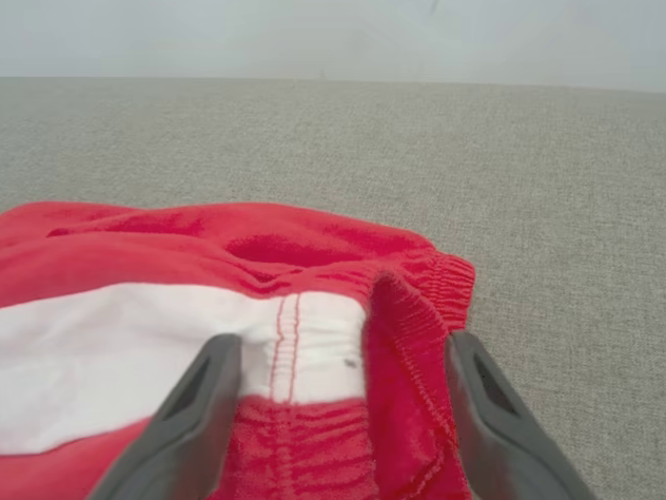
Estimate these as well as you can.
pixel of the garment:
(56,367)
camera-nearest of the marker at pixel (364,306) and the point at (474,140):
no marker in this image
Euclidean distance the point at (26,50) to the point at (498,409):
0.75 m
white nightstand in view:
no
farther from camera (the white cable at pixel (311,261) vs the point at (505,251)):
no white cable in view
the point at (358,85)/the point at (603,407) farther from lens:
the point at (358,85)
